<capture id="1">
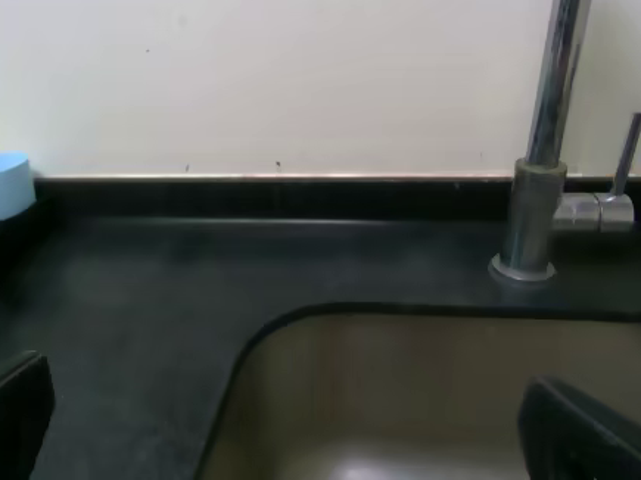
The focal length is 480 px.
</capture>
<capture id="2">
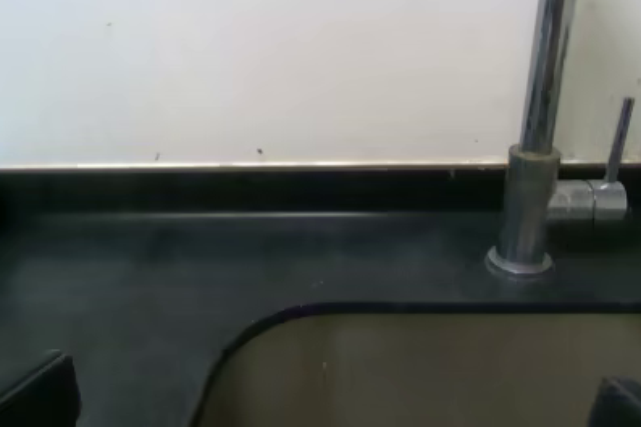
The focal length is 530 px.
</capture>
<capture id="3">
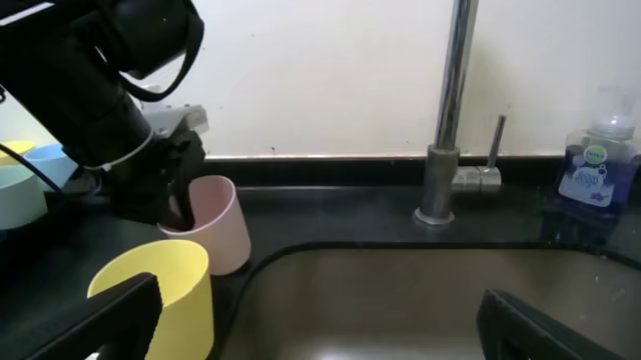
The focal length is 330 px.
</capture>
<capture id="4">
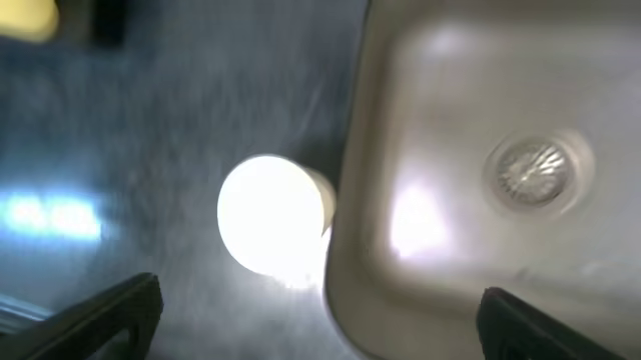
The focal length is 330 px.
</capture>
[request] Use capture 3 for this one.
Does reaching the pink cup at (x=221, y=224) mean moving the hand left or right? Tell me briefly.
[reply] The pink cup at (x=221, y=224)? left.
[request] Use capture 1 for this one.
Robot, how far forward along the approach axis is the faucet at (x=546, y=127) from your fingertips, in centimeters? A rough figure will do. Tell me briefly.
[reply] About 27 cm along the axis.
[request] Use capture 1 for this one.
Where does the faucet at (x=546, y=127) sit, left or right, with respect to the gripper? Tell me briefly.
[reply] From what I can see, right.
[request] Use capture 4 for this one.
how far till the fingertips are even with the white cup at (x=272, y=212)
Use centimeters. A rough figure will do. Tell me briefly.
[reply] Roughly 9 cm.
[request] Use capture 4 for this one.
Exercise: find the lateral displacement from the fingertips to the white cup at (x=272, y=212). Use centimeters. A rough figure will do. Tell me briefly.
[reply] Probably 3 cm left.
